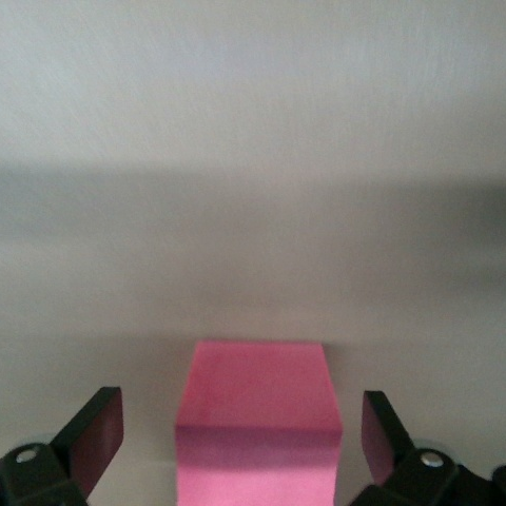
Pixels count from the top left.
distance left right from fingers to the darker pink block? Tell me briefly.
6 mm right.

